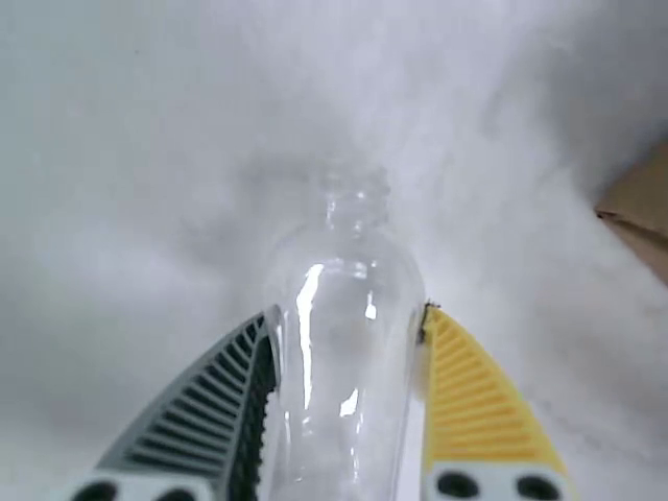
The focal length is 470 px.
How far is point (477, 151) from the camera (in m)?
0.11
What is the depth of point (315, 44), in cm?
10.3
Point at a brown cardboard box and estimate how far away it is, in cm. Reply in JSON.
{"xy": [634, 206], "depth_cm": 11.2}
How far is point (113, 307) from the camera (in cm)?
13.1
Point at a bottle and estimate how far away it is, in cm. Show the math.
Position in the image: (332, 339)
Edges: (280, 335), (416, 335)
Apparent span = 416 - 280 = 136 px
Physical span ~ 3.6 cm
Depth = focal length * physical span / apparent span = 470 * 3.6 / 136 = 12.4 cm
